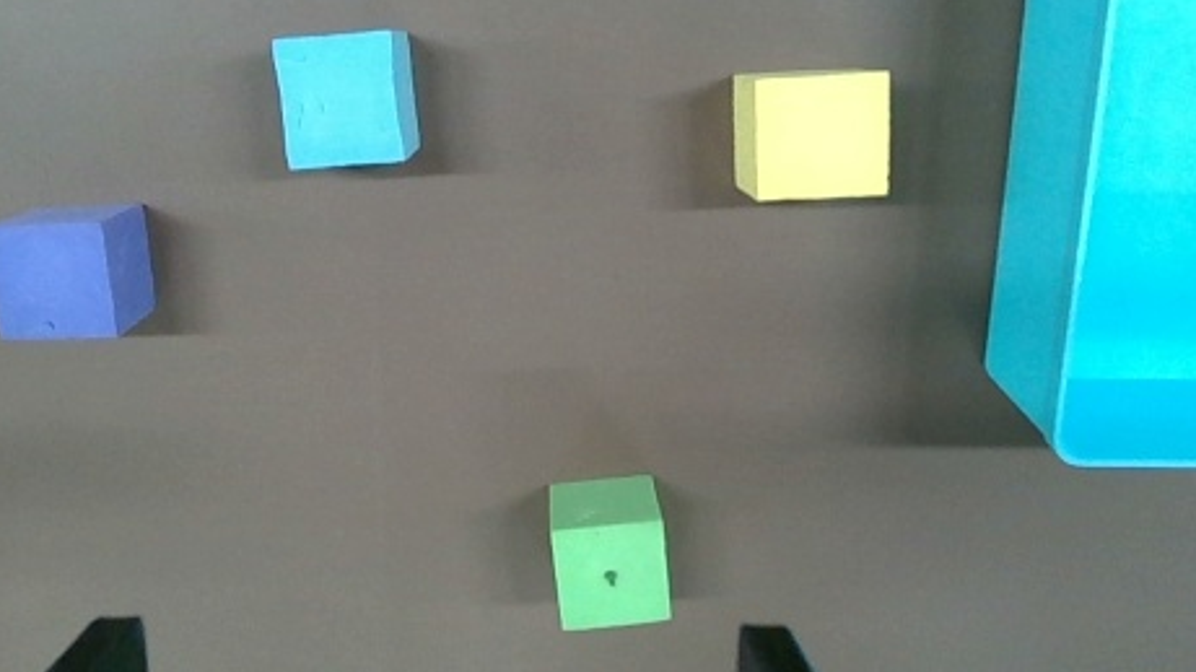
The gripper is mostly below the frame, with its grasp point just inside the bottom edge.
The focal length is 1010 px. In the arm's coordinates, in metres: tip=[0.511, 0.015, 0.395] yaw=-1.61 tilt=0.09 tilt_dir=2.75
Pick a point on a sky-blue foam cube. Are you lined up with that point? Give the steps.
Sky-blue foam cube: pixel (346, 84)
Where the gripper would land: (513, 244)
Offset right in the image ≈ -0.079 m
Offset up in the image ≈ 0.089 m
Image right, in the arm's axes = (cos(yaw), sin(yaw)) = (cos(-1.61), sin(-1.61)) = (-0.039, -0.999)
Image up, in the arm's axes = (-sin(yaw), cos(yaw)) = (0.999, -0.039)
Move = offset right × image right + offset up × image up = -0.079 × (-0.039, -0.999) + 0.089 × (0.999, -0.039) = (0.092, 0.075) m
Goal = tip + move = (0.511, 0.015) + (0.092, 0.075) = (0.603, 0.090) m
Distance to move = √(0.092² + 0.075²) = 0.119 m
Lined up (within 0.02 m)? 0.119 ≥ 0.02, so no
